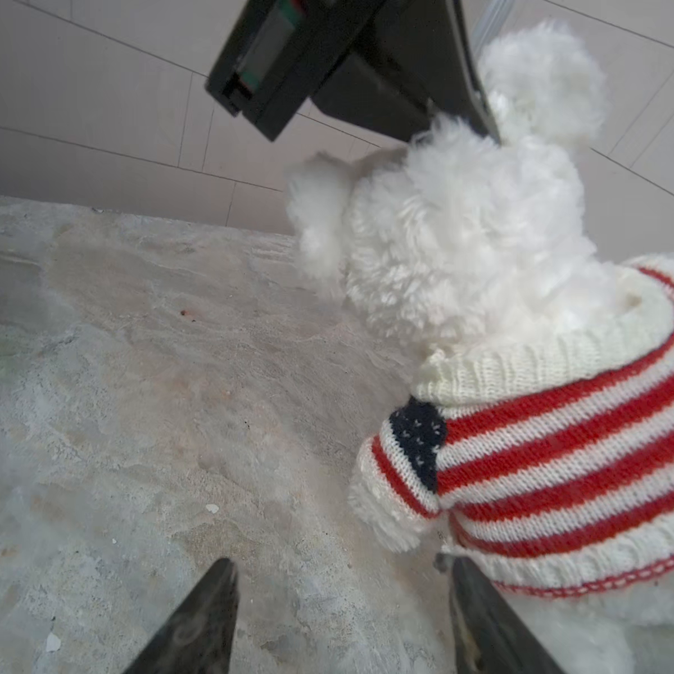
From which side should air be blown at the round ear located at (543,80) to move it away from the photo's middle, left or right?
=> left
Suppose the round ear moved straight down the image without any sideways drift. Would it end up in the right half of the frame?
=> yes
